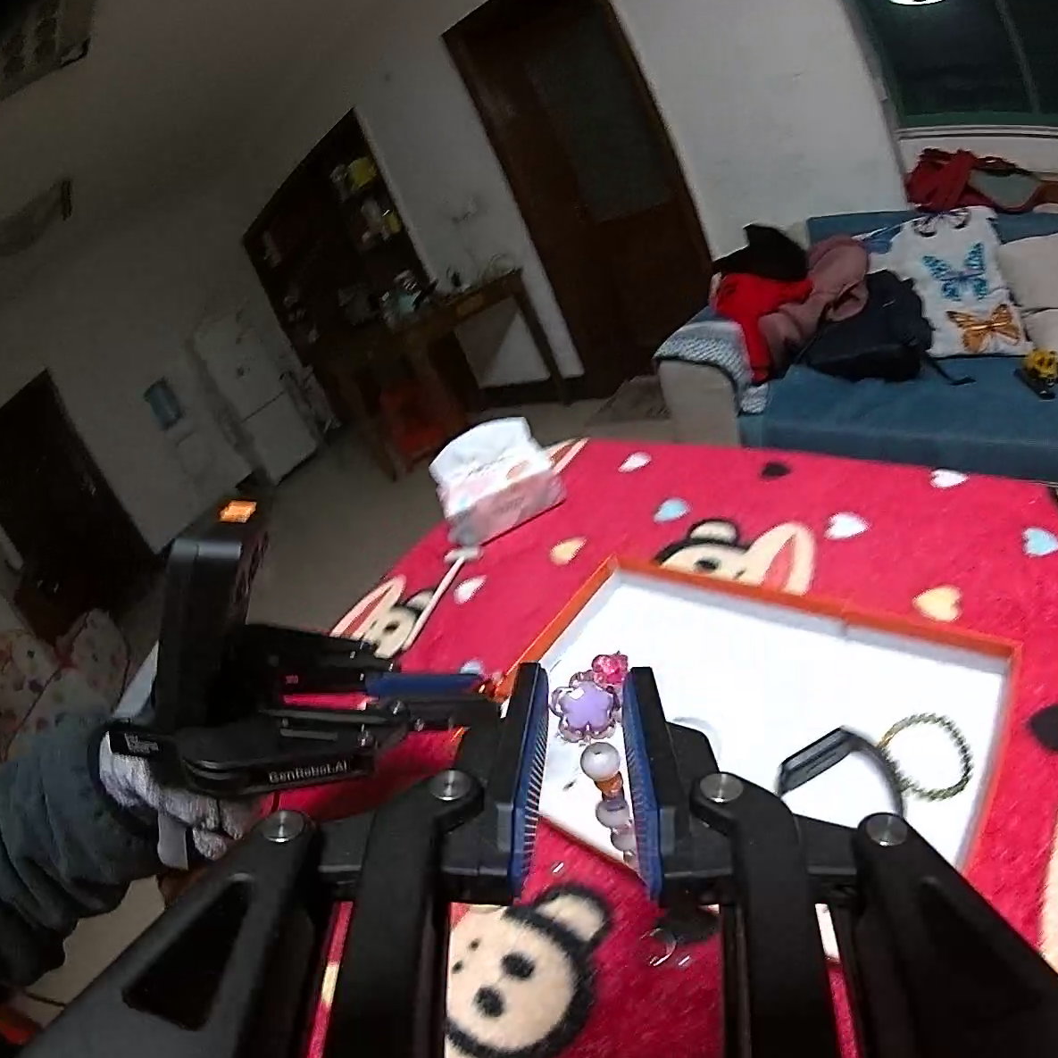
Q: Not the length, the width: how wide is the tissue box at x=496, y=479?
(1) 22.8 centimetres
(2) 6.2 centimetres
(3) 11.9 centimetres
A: 3
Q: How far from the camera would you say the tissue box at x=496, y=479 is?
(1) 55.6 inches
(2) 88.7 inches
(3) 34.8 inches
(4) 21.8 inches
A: 4
